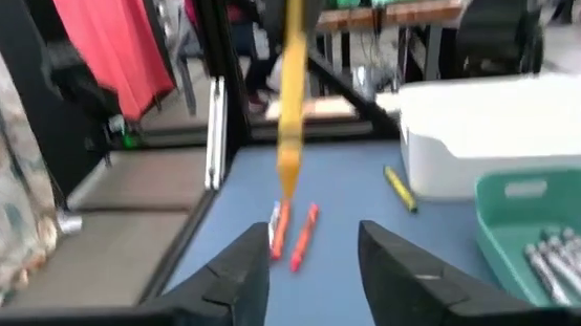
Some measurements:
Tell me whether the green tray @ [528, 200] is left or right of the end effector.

Right

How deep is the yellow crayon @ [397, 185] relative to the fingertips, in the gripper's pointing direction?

~260 millimeters

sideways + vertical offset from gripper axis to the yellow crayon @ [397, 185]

Right 120 millimeters, down 79 millimeters

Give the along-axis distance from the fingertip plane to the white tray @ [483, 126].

~334 millimeters

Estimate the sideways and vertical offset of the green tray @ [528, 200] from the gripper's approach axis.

Right 203 millimeters, down 60 millimeters

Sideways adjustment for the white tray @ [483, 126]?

Right 248 millimeters

